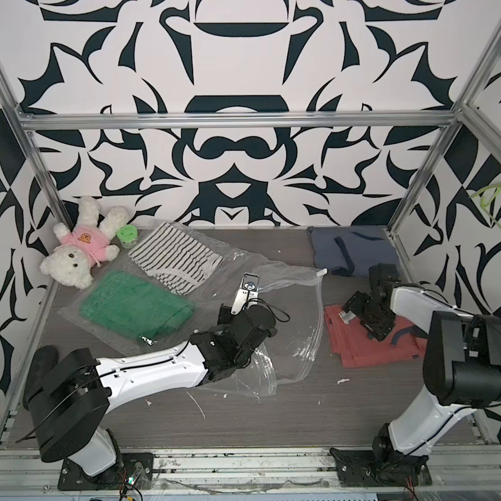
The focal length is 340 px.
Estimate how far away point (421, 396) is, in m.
0.580
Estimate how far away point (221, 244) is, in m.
1.153
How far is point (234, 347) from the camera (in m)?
0.608
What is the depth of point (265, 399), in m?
0.854
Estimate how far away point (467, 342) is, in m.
0.538
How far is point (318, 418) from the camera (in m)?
0.833
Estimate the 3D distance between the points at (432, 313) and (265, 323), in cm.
26.3
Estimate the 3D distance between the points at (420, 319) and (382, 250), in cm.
58.3
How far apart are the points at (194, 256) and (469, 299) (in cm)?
78.6
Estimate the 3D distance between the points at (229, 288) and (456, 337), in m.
0.630
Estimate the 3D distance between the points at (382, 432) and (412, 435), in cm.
9.9
